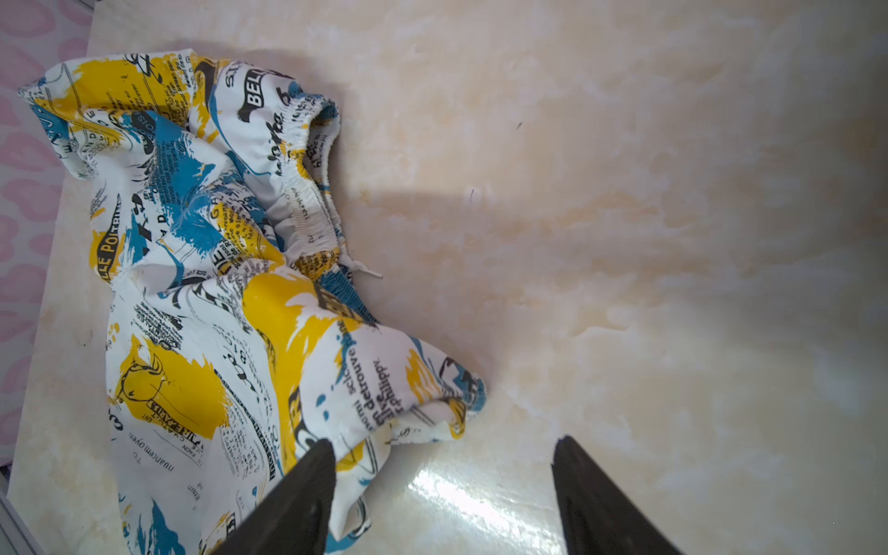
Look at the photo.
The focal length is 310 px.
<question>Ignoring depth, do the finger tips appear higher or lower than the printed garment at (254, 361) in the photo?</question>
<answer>lower</answer>
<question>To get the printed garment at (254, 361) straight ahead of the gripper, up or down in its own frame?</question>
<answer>down</answer>
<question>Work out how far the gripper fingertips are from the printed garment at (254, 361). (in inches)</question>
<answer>roughly 6.0 inches</answer>
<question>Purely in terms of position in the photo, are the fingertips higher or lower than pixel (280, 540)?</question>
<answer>higher</answer>
